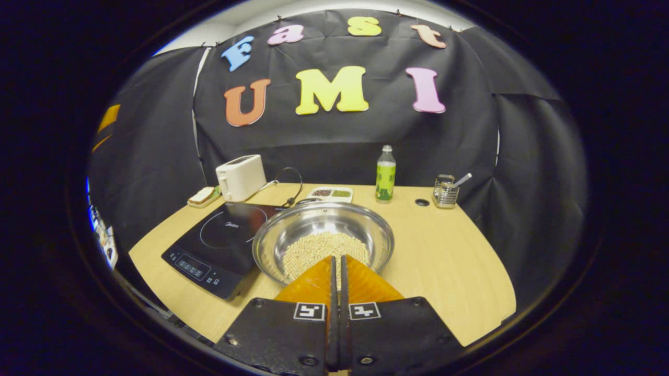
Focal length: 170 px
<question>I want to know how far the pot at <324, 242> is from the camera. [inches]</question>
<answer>15.7 in.</answer>
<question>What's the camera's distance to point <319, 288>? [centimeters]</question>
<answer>9.3 cm.</answer>
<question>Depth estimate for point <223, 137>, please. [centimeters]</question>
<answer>80.8 cm.</answer>
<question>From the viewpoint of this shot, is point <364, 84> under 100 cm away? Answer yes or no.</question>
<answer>Yes.</answer>
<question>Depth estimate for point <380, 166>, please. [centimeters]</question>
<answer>52.7 cm.</answer>
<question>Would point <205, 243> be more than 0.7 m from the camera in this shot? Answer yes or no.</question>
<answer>No.</answer>
